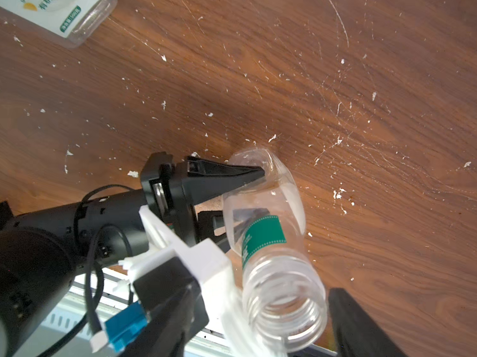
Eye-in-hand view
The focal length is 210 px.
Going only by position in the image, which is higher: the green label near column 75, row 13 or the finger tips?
the green label near column 75, row 13

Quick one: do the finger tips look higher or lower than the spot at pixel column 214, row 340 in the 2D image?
higher

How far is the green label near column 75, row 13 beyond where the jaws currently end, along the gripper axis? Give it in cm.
19.6

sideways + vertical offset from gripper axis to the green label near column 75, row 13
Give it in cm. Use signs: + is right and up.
-18.0, 13.0

